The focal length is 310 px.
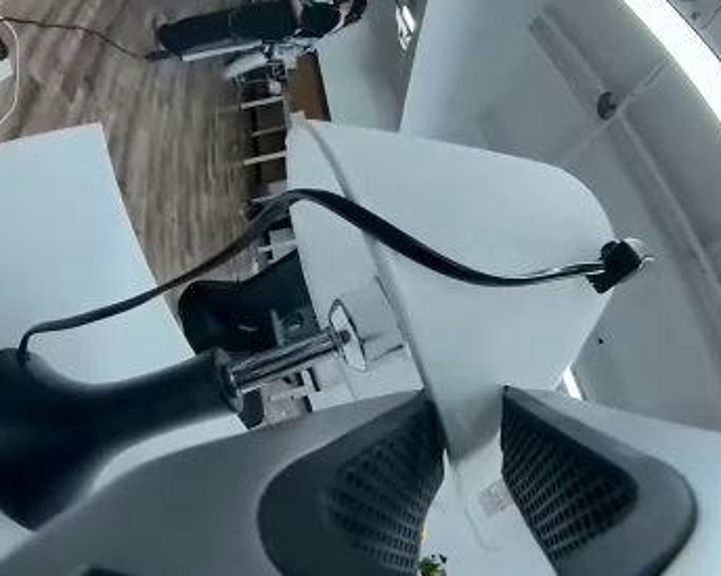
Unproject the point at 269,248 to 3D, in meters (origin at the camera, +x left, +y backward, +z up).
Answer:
(1.174, -4.203, 0.486)

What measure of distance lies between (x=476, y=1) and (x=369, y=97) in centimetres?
283.9

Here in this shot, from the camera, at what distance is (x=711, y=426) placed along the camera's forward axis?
1.695 metres

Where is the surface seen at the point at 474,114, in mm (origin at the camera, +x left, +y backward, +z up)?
(-1456, -3714, 2382)

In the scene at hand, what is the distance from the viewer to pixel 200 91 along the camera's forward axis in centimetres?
270.8

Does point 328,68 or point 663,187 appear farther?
point 328,68

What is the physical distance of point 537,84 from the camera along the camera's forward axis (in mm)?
2630

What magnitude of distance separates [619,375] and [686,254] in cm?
168.6

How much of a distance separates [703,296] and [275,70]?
6560 mm

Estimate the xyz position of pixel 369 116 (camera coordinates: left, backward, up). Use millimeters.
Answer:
(-29, -4746, 2747)

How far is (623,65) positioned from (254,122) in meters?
5.263

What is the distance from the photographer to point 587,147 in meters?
2.293

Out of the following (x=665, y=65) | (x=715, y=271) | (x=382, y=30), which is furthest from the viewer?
(x=382, y=30)

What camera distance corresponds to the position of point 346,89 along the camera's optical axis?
4.762 metres

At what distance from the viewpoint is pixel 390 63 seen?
4.751m

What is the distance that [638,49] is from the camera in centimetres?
144.2

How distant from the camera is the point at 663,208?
1733mm

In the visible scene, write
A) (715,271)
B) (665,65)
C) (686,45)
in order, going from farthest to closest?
1. (715,271)
2. (665,65)
3. (686,45)

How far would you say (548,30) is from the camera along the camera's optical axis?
7.127 ft

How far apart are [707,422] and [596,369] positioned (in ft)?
4.593

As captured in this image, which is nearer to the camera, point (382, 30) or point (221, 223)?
point (221, 223)

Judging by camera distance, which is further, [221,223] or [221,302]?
[221,223]

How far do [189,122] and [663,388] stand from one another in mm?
4980
